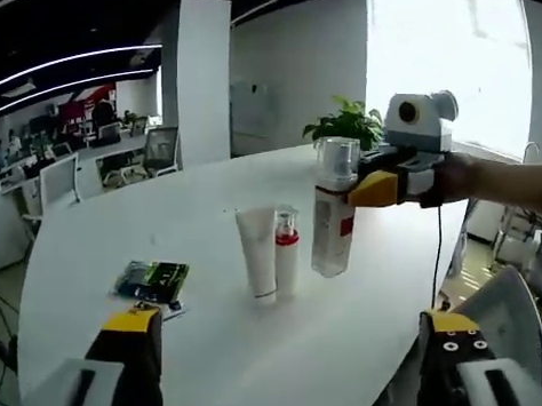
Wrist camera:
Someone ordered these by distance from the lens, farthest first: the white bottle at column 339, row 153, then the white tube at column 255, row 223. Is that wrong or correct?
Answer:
Wrong
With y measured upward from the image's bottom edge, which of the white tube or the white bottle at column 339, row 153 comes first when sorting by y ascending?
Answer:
The white tube
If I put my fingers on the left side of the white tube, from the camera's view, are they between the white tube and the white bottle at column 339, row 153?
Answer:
No
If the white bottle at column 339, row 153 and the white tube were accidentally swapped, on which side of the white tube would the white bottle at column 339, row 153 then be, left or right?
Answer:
Left
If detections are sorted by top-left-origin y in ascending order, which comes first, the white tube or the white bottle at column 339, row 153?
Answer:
The white bottle
